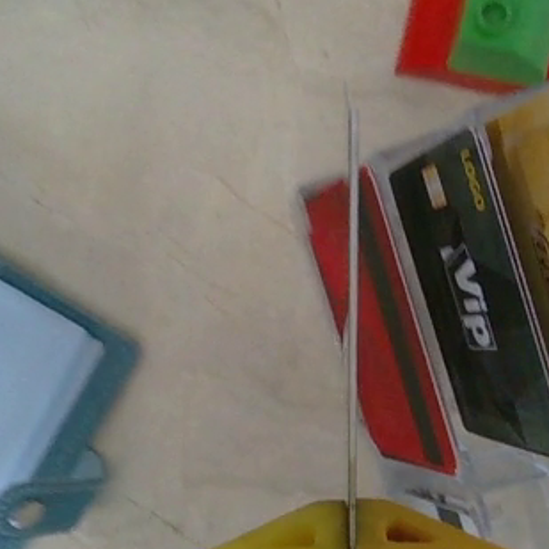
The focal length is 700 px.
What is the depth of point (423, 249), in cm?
20.3
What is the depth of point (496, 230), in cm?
16.9
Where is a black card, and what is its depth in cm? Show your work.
Pixel: (452, 219)
Edges: (431, 150), (524, 449)
Apparent size = √((524 - 431)² + (449 - 150)²) = 313 px
Actual size ≈ 8.4 cm
Depth = focal length · actual size / apparent size = 700 · 8.4 / 313 = 18.8 cm
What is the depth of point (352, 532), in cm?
8.0
